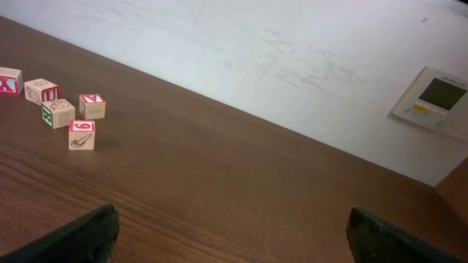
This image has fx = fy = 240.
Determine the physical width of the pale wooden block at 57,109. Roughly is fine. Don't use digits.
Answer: four centimetres
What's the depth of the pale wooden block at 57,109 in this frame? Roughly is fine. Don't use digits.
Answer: thirty-three centimetres
